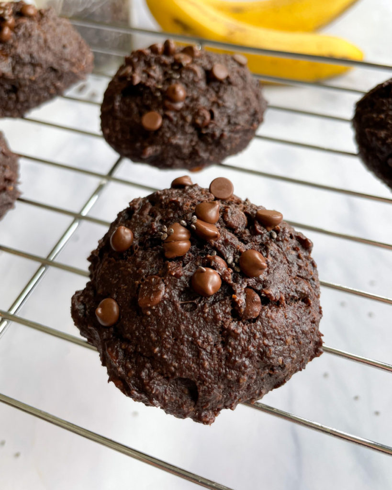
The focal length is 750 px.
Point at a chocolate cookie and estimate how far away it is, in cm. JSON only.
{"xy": [201, 301], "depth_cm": 18.7}
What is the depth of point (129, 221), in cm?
20.5
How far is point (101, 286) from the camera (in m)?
0.20
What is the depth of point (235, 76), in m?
0.24
